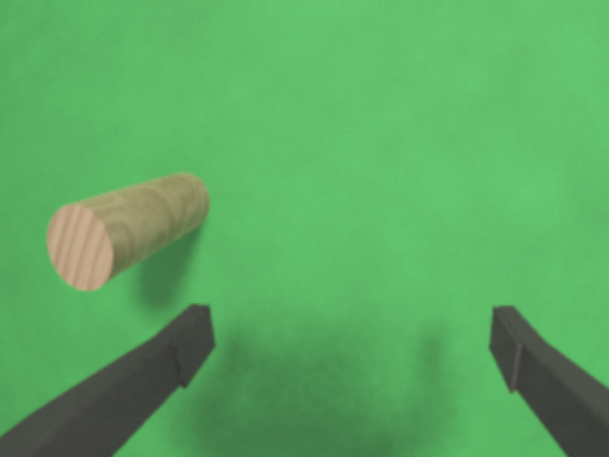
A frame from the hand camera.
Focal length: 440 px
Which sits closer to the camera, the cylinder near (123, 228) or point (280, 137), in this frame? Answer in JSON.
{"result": "cylinder near (123, 228)"}
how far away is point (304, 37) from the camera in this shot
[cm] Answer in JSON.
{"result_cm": 19.0}
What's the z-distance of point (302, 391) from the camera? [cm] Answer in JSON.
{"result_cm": 23.2}
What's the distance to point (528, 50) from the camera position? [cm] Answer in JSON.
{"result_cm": 17.3}
